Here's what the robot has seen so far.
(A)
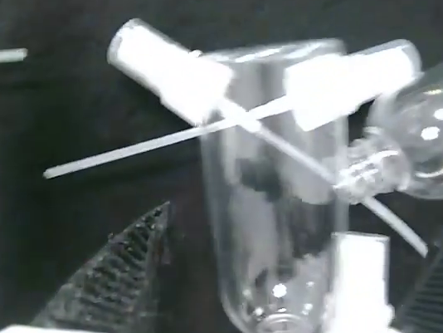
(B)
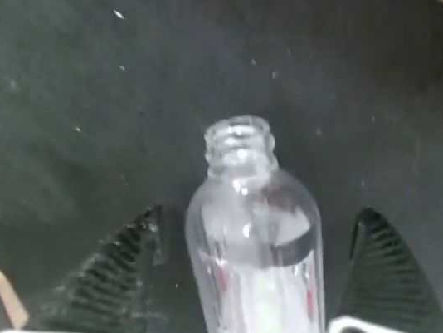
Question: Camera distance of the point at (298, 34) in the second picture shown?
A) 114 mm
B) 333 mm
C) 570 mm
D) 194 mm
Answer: A)

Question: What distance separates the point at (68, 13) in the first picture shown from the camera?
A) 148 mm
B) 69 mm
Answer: A)

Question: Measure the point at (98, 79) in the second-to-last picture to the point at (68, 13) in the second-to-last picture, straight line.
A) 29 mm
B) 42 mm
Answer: A)

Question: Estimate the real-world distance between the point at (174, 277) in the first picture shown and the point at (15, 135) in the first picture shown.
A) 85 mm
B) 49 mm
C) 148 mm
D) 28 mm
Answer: A)

